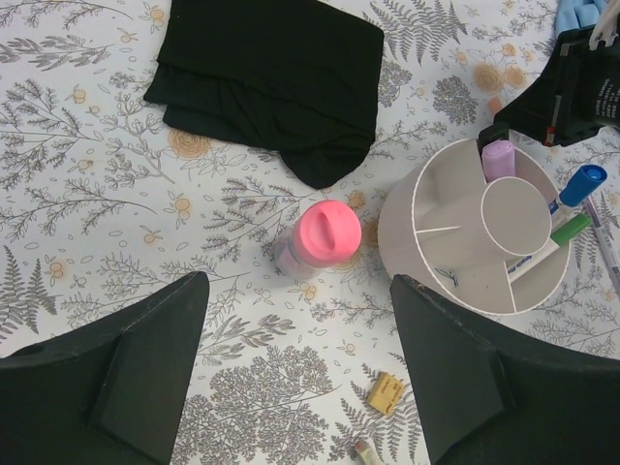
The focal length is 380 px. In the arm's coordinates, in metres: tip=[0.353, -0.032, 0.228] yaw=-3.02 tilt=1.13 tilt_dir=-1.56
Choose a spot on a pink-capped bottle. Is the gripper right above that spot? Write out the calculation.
Pink-capped bottle: pixel (324, 237)
Spot straight below the gripper: (250, 309)
Offset right in the image: about 0.033 m
Offset up in the image: about 0.039 m
Image right, in the arm's axes = (cos(yaw), sin(yaw)) = (cos(-3.02), sin(-3.02)) = (-0.993, -0.121)
Image up, in the arm's axes = (-sin(yaw), cos(yaw)) = (0.121, -0.993)
Move = offset right * image right + offset up * image up = 0.033 * (-0.993, -0.121) + 0.039 * (0.121, -0.993) = (-0.028, -0.043) m
New position = tip + move = (0.353, -0.032) + (-0.028, -0.043) = (0.325, -0.075) m
Distance to move = sqrt((-0.028)^2 + (-0.043)^2) = 0.051 m
Lined up (within 0.02 m)? 0.051 >= 0.02, so no
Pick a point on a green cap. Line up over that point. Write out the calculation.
Green cap: pixel (577, 223)
Spot straight below the gripper: (250, 309)
Offset right in the image: about 0.253 m
Offset up in the image: about 0.067 m
Image right, in the arm's axes = (cos(yaw), sin(yaw)) = (cos(-3.02), sin(-3.02)) = (-0.993, -0.121)
Image up, in the arm's axes = (-sin(yaw), cos(yaw)) = (0.121, -0.993)
Move = offset right * image right + offset up * image up = 0.253 * (-0.993, -0.121) + 0.067 * (0.121, -0.993) = (-0.243, -0.097) m
New position = tip + move = (0.353, -0.032) + (-0.243, -0.097) = (0.110, -0.129) m
Distance to move = sqrt((-0.243)^2 + (-0.097)^2) = 0.262 m
Lined up before moving (within 0.02 m)? 0.262 >= 0.02, so no
